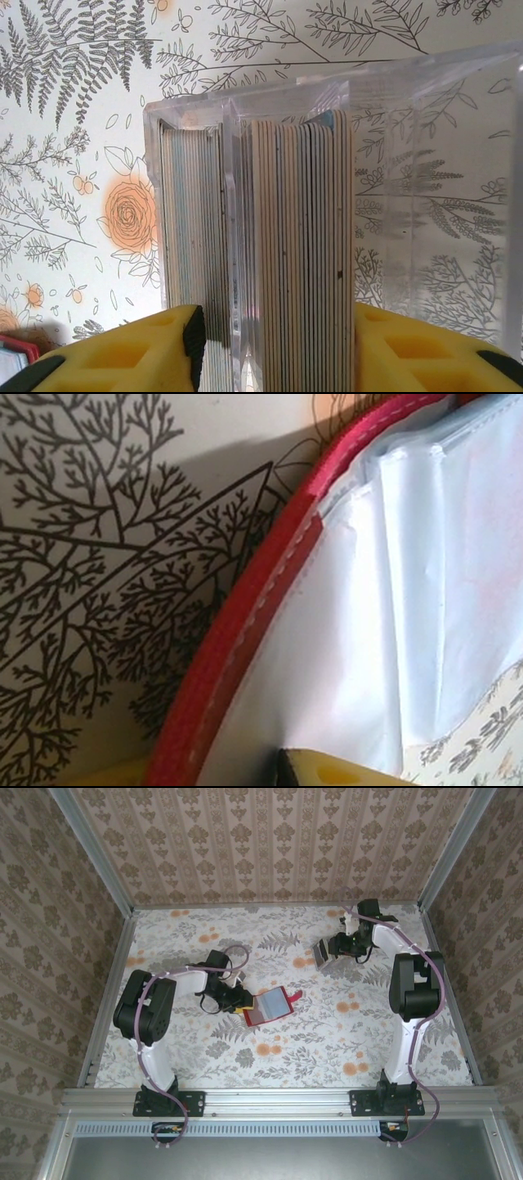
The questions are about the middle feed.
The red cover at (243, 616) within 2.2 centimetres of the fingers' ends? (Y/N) N
